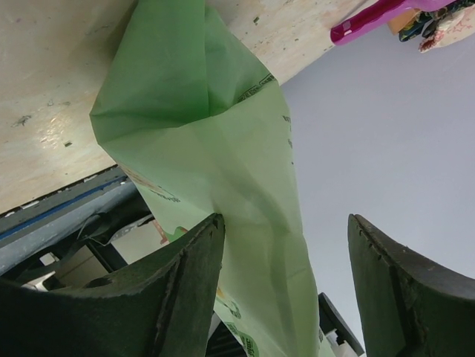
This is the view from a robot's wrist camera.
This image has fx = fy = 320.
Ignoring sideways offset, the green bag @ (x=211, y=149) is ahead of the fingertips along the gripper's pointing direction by 1.7 centimetres.
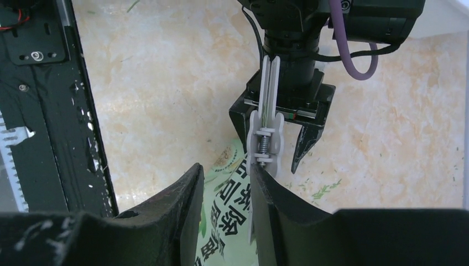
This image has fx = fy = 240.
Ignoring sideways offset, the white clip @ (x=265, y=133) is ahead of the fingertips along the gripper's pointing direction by 4.1 centimetres.
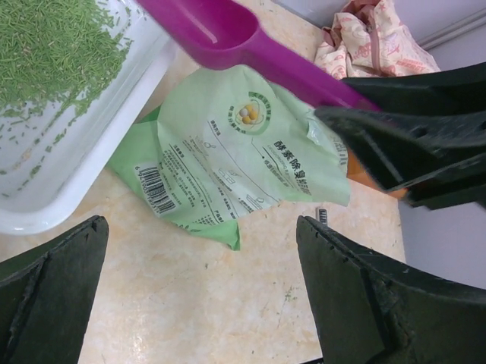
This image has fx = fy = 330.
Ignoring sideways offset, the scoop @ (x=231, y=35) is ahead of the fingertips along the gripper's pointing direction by 17.9 centimetres.
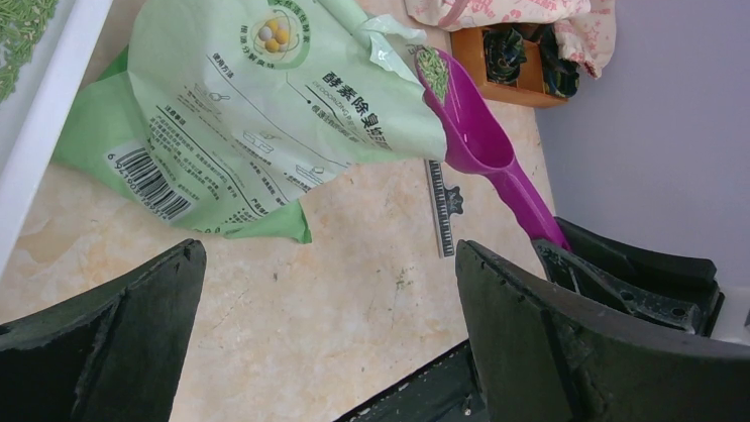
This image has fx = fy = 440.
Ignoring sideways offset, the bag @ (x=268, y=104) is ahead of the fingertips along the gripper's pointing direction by 14.4 centimetres.
